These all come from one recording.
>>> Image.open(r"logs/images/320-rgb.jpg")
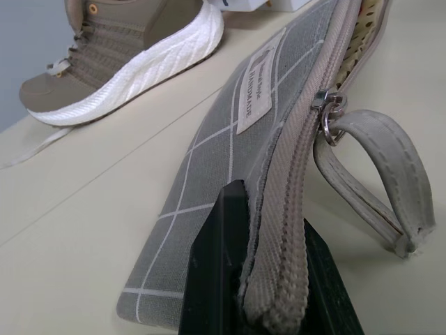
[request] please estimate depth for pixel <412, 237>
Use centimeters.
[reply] About 8.0 cm.
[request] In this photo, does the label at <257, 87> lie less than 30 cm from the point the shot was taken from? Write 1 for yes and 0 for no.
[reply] 1
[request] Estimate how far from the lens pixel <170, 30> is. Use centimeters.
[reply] Maybe 29.6 cm.
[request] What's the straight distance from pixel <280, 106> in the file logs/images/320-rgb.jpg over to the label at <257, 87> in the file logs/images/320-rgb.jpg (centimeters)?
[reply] Around 2.8 cm, point to point.
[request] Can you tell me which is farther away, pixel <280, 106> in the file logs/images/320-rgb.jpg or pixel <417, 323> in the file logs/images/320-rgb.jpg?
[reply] The more distant is pixel <280, 106> in the file logs/images/320-rgb.jpg.
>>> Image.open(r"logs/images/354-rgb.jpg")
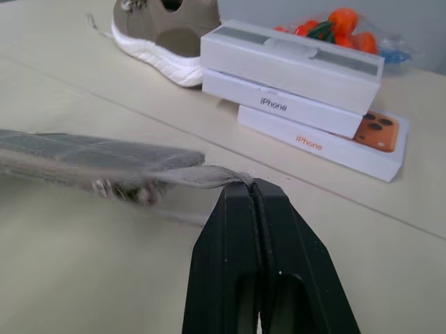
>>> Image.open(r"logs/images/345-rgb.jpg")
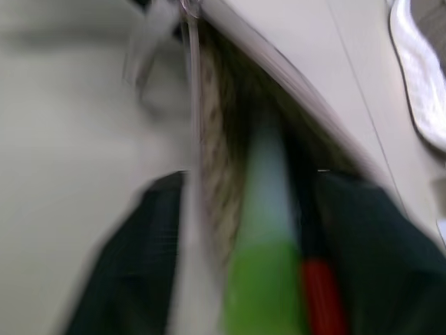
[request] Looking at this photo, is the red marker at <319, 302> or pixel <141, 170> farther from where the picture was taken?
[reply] Looks like pixel <141, 170>.
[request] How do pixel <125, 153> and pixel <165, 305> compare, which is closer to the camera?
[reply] pixel <165, 305>
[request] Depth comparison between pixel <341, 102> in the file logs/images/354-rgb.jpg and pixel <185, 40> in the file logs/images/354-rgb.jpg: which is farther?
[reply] I think pixel <185, 40> in the file logs/images/354-rgb.jpg.
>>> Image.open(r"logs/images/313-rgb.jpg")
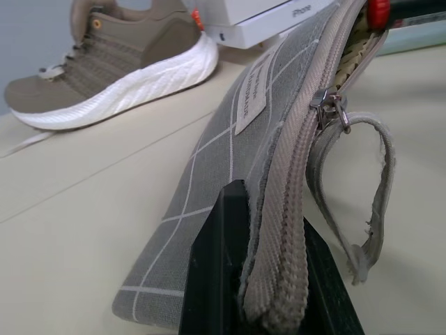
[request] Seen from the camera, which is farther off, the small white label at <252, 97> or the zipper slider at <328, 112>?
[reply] The small white label.
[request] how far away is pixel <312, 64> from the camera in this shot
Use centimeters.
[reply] Maybe 9.4 cm.
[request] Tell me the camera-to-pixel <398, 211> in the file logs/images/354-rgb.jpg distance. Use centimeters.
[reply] 25.1 cm from the camera.
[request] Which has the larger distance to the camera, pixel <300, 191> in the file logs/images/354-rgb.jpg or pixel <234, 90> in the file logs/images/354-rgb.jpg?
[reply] I think pixel <234, 90> in the file logs/images/354-rgb.jpg.
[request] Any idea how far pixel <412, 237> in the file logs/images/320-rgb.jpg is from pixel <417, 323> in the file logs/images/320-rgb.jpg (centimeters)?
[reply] I'd say 2.4 cm.
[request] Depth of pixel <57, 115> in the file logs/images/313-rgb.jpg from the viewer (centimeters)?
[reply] 32.0 cm from the camera.
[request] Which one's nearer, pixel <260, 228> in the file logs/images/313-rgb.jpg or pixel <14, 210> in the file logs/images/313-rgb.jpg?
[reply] Looks like pixel <260, 228> in the file logs/images/313-rgb.jpg.
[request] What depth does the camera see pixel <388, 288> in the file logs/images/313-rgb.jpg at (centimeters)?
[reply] I'd estimate 9.7 cm.
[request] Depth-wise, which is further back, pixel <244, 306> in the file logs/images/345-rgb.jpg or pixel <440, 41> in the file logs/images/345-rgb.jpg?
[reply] Pixel <440, 41> in the file logs/images/345-rgb.jpg is deeper.
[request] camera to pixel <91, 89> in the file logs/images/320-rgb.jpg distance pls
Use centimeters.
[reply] The depth is 31.4 cm.
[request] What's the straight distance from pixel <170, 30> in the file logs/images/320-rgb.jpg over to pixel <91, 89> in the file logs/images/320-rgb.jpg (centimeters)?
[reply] 11.2 cm
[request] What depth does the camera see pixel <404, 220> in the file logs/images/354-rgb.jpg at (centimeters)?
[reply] It's about 24.4 cm away.
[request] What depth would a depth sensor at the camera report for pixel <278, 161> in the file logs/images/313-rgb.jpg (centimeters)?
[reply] The depth is 6.8 cm.
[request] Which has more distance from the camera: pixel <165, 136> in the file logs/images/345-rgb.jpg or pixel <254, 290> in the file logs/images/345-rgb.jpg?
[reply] I think pixel <165, 136> in the file logs/images/345-rgb.jpg.
